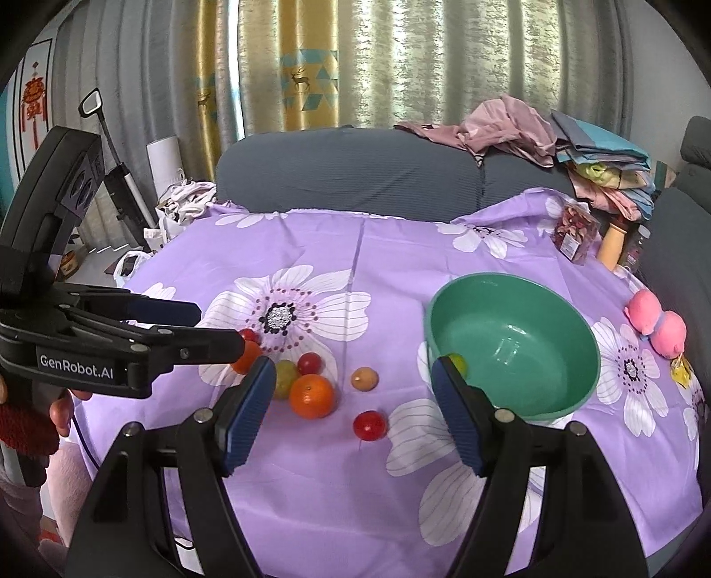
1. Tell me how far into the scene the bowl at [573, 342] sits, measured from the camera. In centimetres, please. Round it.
~24 centimetres
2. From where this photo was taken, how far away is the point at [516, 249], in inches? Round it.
~19 inches
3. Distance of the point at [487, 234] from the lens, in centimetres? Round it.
~54 centimetres
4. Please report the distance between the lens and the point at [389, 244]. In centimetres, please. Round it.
~52 centimetres
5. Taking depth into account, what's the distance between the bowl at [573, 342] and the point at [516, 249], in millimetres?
~284 millimetres
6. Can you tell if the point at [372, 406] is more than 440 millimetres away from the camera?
no
